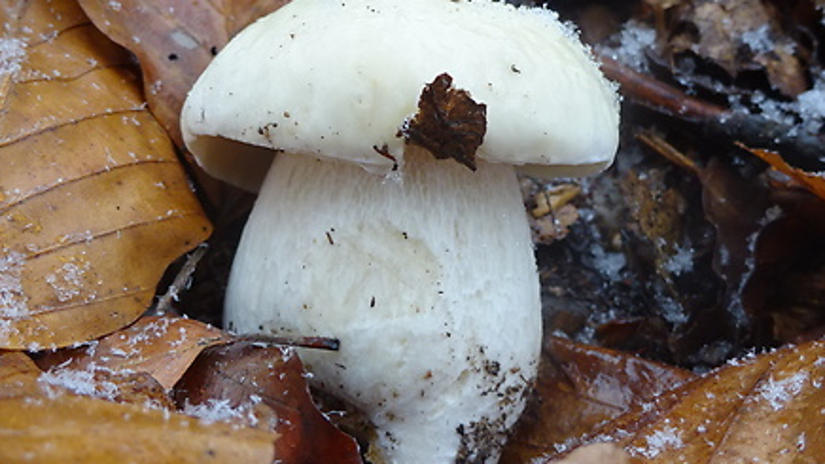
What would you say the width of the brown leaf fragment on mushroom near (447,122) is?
12 millimetres.
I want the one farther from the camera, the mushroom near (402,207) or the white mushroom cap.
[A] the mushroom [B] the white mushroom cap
[A]
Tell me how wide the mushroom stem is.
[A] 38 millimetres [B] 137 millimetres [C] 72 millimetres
[A]
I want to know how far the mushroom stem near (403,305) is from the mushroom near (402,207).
14 millimetres.
